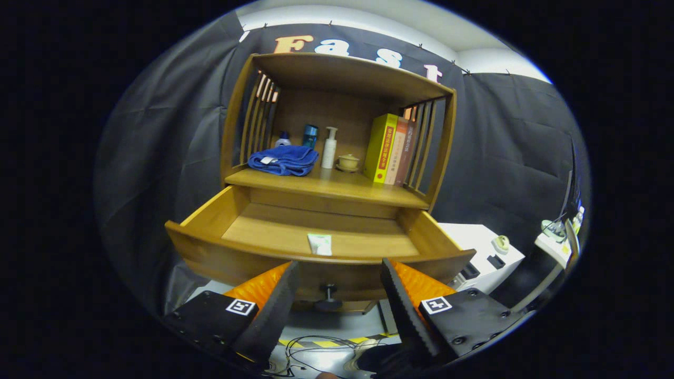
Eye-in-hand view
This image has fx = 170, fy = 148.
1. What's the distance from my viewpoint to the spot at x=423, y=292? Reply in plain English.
The camera is separated from the spot at x=423, y=292 by 0.078 meters.
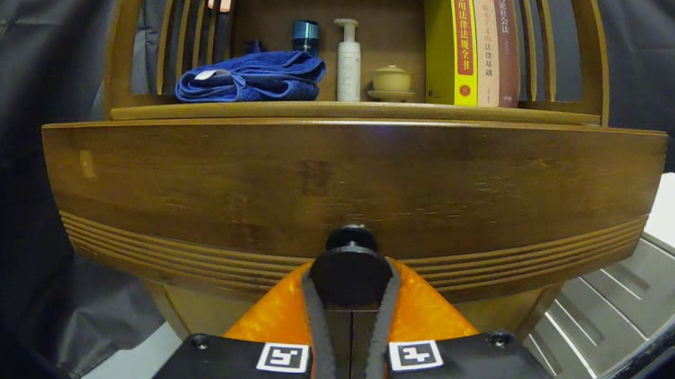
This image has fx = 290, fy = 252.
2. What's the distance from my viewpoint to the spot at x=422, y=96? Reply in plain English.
The camera is separated from the spot at x=422, y=96 by 0.675 meters.
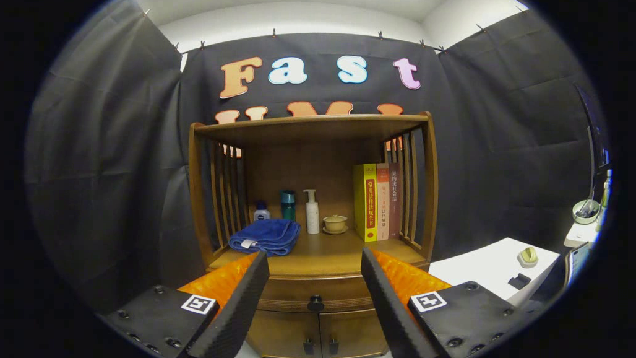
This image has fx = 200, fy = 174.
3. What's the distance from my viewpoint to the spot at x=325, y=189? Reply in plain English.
The camera is separated from the spot at x=325, y=189 by 0.855 meters.
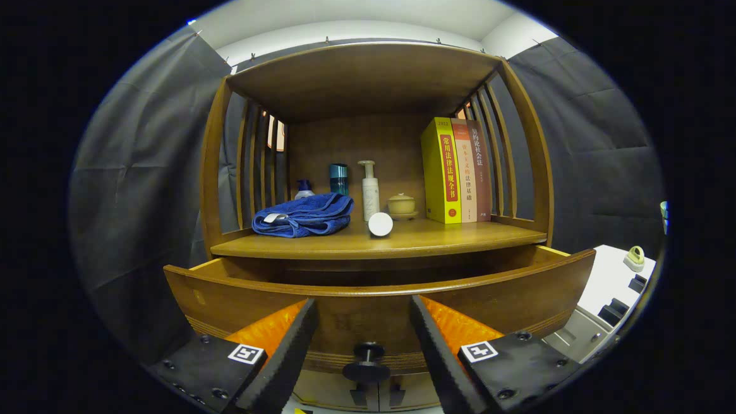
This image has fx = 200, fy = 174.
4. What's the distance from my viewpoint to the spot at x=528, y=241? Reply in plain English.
The camera is separated from the spot at x=528, y=241 by 0.251 meters.
